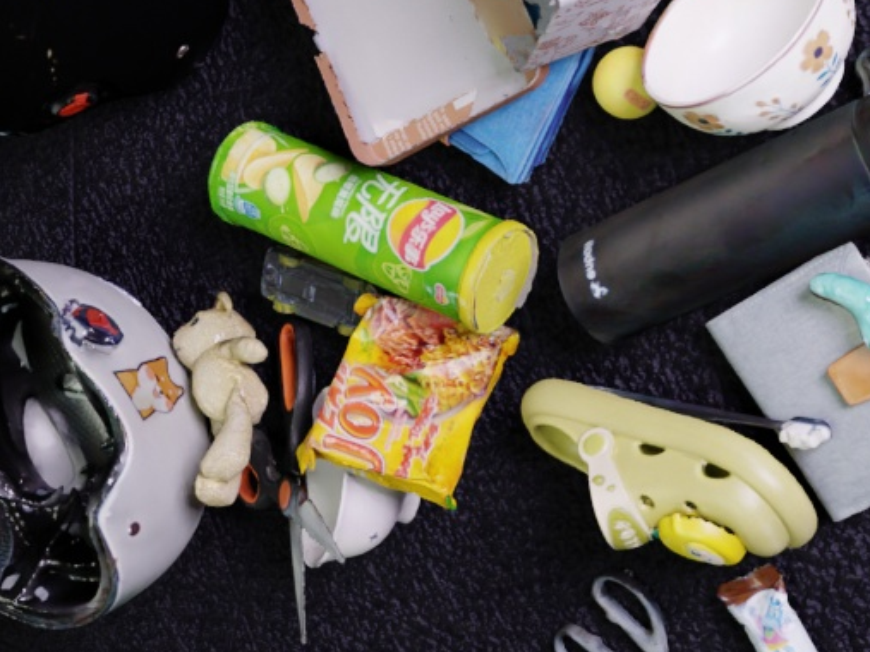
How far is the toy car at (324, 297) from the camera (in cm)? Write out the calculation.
Opposite edges: (261, 272), (362, 311)
Actual size parallel to the image plane ≈ 7.2 cm
Size in pixels = √((362 − 261)² + (311 − 272)²) = 108 px
Focal length ≈ 1570 px
Depth = focal length × actual size / size in pixels = 1570 × 7.2 / 108 = 104.7 cm
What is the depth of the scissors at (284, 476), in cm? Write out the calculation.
Opposite edges: (288, 322), (306, 642)
Actual size parallel to the image plane ≈ 21.4 cm
Size in pixels = √((306 − 288)² + (642 − 322)²) = 321 px
Depth = focal length × actual size / size in pixels = 1570 × 21.4 / 321 = 104.7 cm
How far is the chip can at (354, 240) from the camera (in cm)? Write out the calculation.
Opposite edges: (211, 165), (530, 289)
Actual size parallel to the image plane ≈ 21.7 cm
Size in pixels = √((530 − 211)² + (289 − 165)²) = 342 px
Depth = focal length × actual size / size in pixels = 1570 × 21.7 / 342 = 99.6 cm
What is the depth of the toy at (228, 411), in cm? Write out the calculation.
Opposite edges: (211, 307), (238, 497)
Actual size parallel to the image plane ≈ 13.1 cm
Size in pixels = √((238 − 211)² + (497 − 307)²) = 192 px
Depth = focal length × actual size / size in pixels = 1570 × 13.1 / 192 = 107.1 cm
